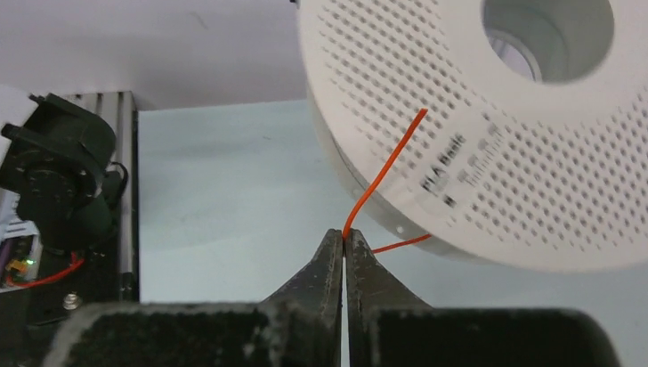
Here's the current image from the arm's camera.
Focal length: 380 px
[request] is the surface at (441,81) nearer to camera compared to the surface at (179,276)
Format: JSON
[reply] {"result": true}
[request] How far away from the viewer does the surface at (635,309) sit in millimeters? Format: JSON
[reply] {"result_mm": 418}
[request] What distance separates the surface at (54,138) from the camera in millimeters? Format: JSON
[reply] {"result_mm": 325}
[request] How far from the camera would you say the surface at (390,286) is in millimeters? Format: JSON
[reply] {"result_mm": 88}
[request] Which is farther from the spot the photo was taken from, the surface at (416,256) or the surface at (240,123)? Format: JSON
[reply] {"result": "surface at (240,123)"}
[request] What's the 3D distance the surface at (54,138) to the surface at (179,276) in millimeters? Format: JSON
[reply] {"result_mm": 169}
